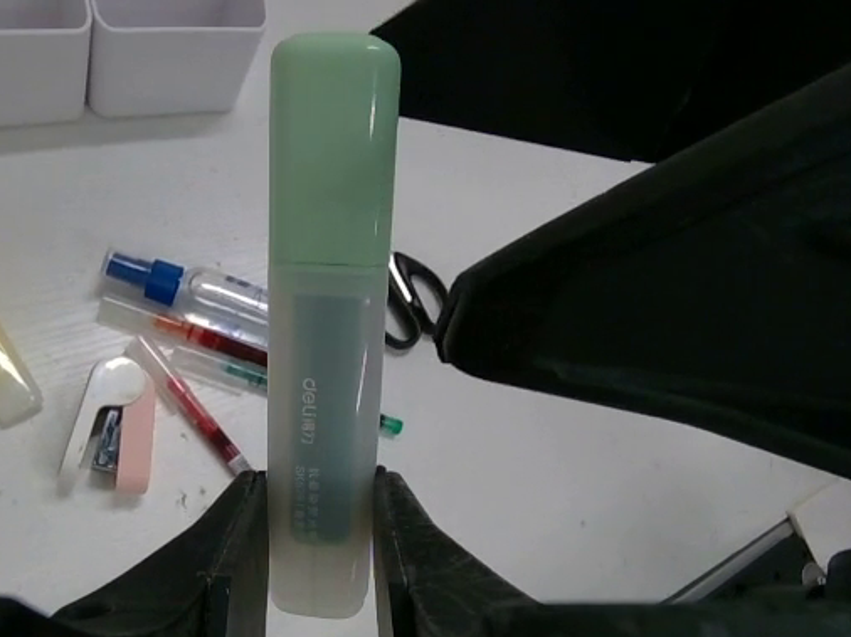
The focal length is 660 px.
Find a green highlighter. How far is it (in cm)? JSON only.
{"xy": [335, 83], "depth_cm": 11.4}
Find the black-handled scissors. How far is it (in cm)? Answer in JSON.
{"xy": [409, 311], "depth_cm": 42.4}
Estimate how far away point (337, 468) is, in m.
0.14
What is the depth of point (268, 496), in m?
0.14
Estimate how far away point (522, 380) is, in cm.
7.4
